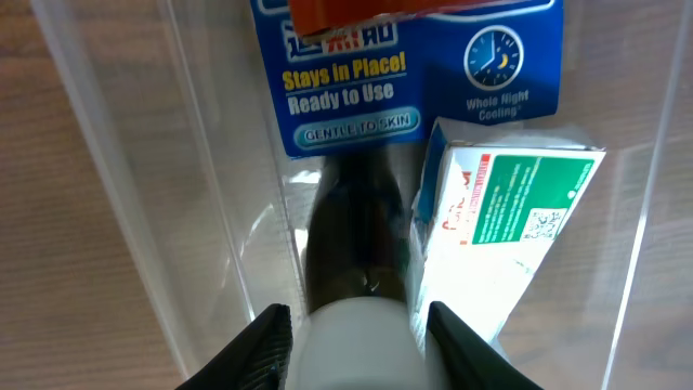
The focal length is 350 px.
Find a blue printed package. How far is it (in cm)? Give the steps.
Pixel: (462, 65)
Edges: (269, 79), (559, 79)
Size in pixels = 559 - 269 = 290 px
Real size ~ 9.9 cm
Depth = focal length * real size / size in pixels = 350 * 9.9 / 290 = 11.9 cm
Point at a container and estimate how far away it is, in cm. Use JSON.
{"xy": [159, 61], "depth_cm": 14.5}
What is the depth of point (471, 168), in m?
0.11
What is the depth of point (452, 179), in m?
0.11
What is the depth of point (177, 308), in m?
0.19
